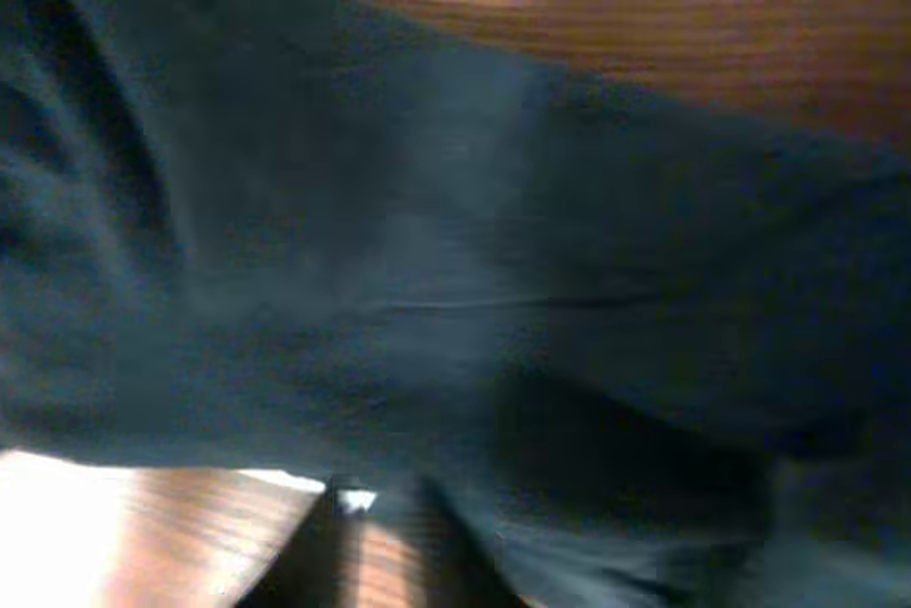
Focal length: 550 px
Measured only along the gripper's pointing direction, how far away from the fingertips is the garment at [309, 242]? 9.8 centimeters ahead.
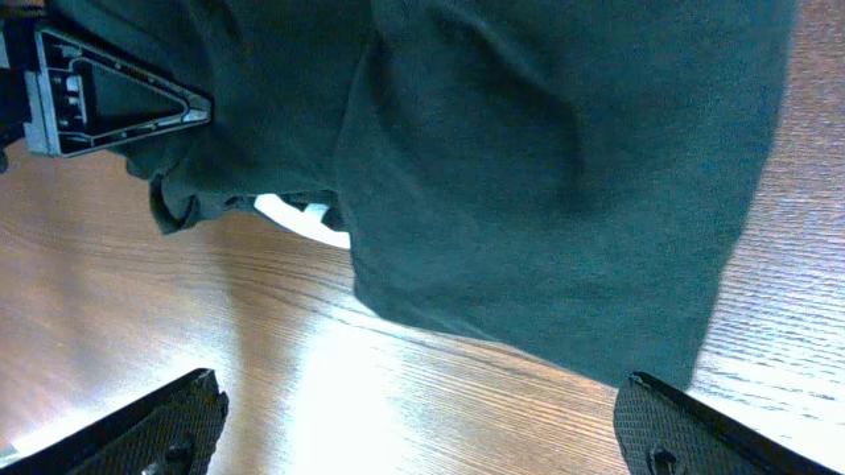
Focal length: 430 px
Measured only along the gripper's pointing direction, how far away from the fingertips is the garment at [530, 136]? 11.5 centimeters ahead.
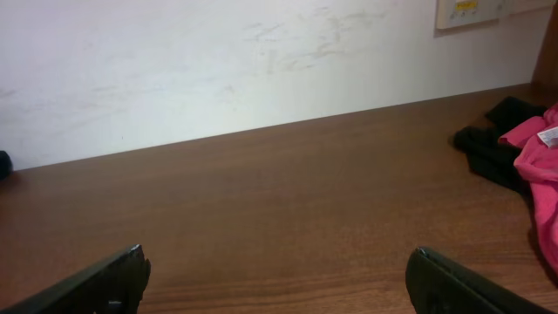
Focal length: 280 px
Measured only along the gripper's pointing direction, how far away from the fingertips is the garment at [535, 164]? 23.2 centimeters ahead.
